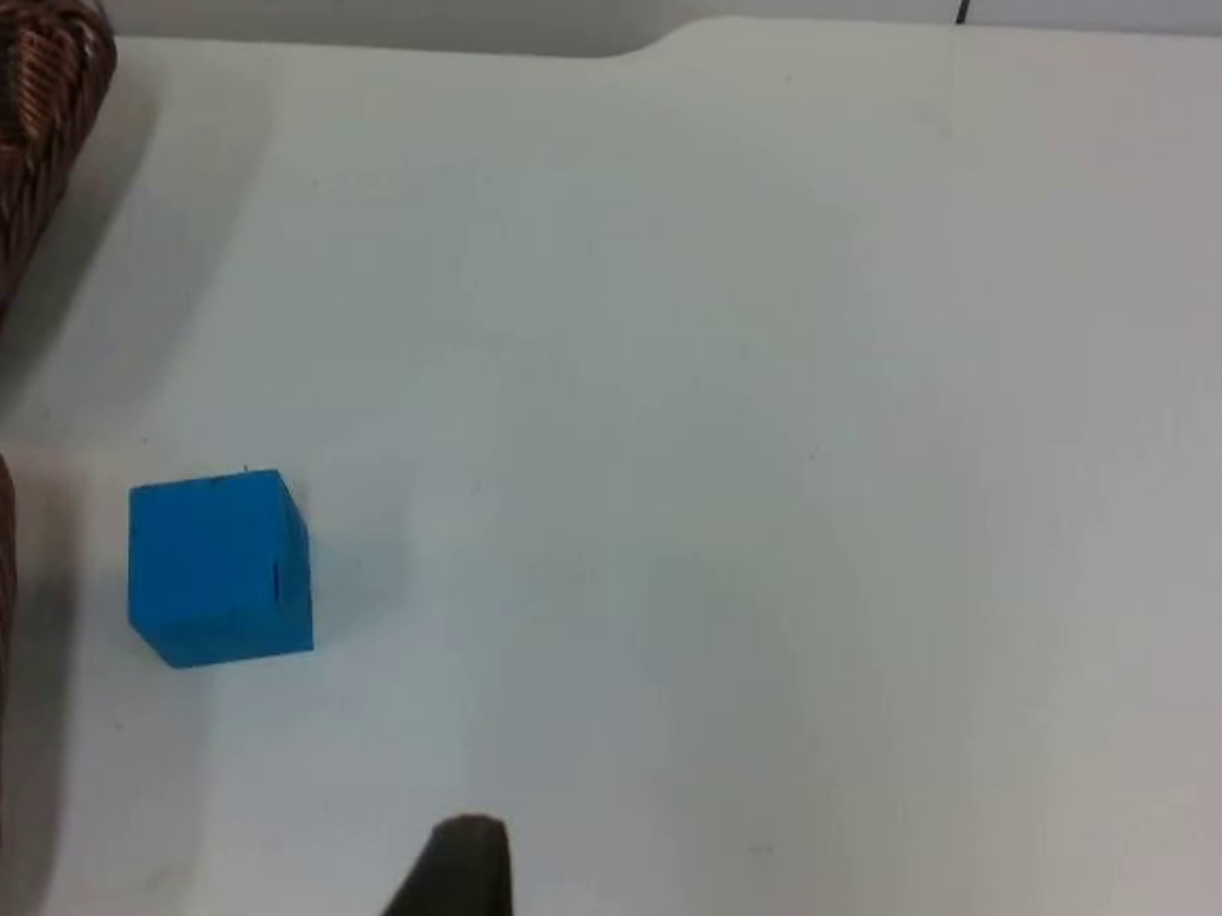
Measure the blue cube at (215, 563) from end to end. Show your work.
True size: about 6.4 cm
Opposite edges: (205, 480), (228, 660)
Size in pixels = sqrt((228 - 205)^2 + (660 - 480)^2) = 181 px
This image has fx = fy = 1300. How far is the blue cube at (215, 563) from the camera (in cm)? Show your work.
Distance from the camera = focal length * true size / size in pixels = 1300 * 6.4 / 181 = 46.0 cm
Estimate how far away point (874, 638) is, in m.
0.456
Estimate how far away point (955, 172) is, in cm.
54.4
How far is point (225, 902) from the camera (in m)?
0.427
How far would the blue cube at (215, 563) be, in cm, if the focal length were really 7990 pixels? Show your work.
Distance from the camera = focal length * true size / size in pixels = 7990 * 6.4 / 181 = 282.5 cm
